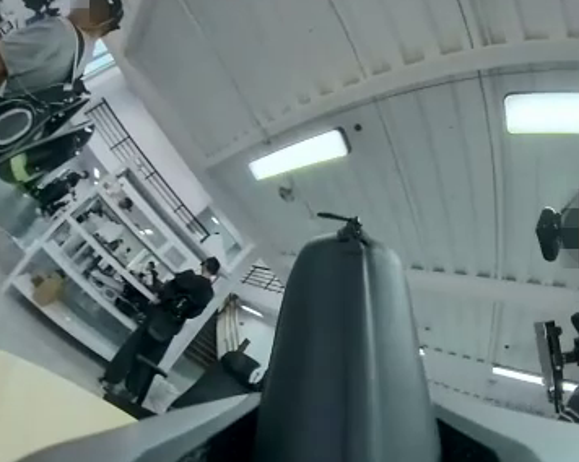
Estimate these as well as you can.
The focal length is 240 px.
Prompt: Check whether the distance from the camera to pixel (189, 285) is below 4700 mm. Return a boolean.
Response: true

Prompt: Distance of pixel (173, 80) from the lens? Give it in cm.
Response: 288.2 cm

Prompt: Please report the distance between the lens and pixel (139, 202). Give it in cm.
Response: 815.4 cm

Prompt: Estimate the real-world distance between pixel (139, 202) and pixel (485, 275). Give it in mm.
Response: 9546 mm

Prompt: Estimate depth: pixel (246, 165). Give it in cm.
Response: 320.3 cm

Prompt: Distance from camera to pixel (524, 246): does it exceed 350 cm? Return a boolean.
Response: false

